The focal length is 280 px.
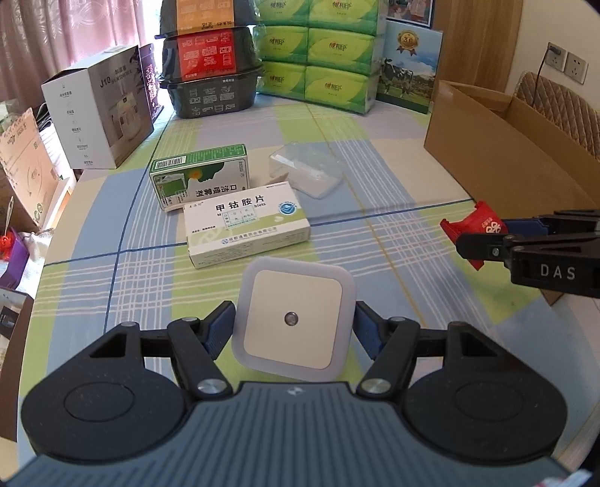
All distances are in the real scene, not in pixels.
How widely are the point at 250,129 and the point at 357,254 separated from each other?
308mm

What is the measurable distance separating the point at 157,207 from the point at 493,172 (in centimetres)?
43.7

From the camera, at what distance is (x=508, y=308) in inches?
8.91

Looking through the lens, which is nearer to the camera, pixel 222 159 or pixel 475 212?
pixel 475 212

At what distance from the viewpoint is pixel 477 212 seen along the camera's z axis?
0.592 feet

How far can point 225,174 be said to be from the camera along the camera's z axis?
0.31 metres

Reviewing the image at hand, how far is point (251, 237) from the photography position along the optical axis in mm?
263

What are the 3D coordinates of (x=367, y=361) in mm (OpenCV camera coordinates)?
(58, 98, 202)

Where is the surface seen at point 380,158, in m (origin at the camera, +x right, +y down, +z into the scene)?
(0.131, -0.122, 0.404)

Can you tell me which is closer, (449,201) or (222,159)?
(222,159)

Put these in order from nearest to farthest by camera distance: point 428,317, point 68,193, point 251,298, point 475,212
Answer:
point 251,298 < point 475,212 < point 428,317 < point 68,193

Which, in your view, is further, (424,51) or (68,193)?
(68,193)

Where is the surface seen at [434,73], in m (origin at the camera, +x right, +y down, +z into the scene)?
(0.298, -0.354, 0.468)

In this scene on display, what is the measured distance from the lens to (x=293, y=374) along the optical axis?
12.5 cm

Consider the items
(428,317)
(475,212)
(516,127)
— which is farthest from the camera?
(516,127)

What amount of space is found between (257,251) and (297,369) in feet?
0.53

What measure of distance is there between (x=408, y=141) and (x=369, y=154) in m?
0.10

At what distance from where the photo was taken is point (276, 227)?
0.27 meters

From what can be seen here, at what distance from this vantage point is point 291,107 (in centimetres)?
52.7

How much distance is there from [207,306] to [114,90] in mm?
364

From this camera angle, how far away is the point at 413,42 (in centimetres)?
44.2

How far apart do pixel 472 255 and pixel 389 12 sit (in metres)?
0.58

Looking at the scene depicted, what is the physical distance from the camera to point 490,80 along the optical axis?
2.249 feet
